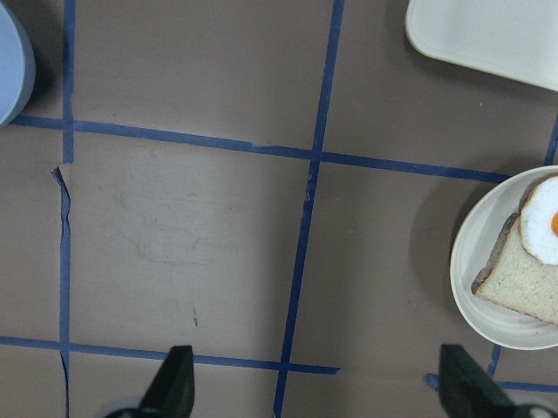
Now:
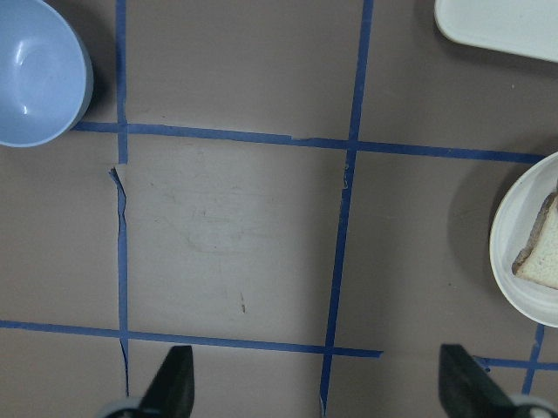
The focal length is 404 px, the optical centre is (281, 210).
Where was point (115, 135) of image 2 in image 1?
[60, 132]
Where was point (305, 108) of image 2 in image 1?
[268, 114]
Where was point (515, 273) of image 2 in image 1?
[475, 292]
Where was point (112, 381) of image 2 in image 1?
[50, 396]
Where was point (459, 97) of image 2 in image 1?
[426, 112]
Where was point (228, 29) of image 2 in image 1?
[188, 25]
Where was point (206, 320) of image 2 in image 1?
[155, 334]
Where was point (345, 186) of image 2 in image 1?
[307, 198]
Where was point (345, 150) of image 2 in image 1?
[308, 160]
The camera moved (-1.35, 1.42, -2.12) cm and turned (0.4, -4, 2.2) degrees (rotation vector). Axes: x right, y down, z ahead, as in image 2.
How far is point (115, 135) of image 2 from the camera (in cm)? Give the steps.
In image 1: (60, 132)
Lens distortion: small
With the camera's turn undone = (60, 132) rotated by (-0.4, 4, -2.2) degrees = (93, 145)
Disparity in x = 93 - 115 = -22 px
Pixels from centre = 93 - 281 = -188 px
Depth = (focal length × move right - pixels from centre × move ahead) / disparity = (404 × (-1.35) - (-188) × (-2.12)) / (-22) = (-545.4 - 398.56) / (-22) = -943.96 / (-22) = 42.9 cm
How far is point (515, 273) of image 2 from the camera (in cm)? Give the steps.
In image 1: (475, 292)
Lens distortion: small
With the camera's turn undone = (475, 292) rotated by (-0.4, 4, -2.2) degrees = (515, 290)
Disparity in y = 290 - 273 = 17 px
Pixels from centre = 290 - 210 = 80 px
Depth = (focal length × move down - pixels from centre × move ahead) / disparity = (404 × 1.42 - 80 × (-2.12)) / 17 = (573.68 - (-169.6)) / 17 = 743.28 / 17 = 43.7 cm
